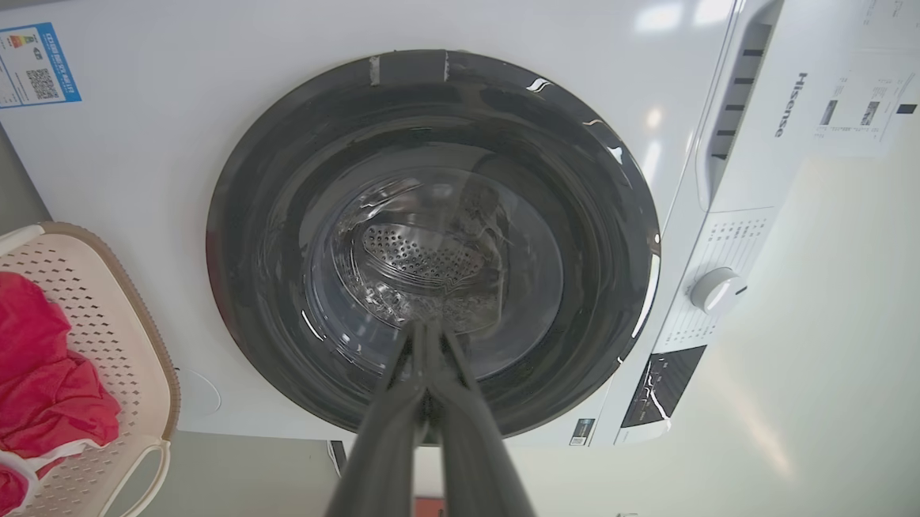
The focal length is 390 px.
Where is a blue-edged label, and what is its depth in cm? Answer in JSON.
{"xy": [15, 54], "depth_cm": 35.0}
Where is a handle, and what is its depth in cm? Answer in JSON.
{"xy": [163, 445], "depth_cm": 46.5}
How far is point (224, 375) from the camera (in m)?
0.570
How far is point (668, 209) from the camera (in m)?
0.386
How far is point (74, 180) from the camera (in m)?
0.417
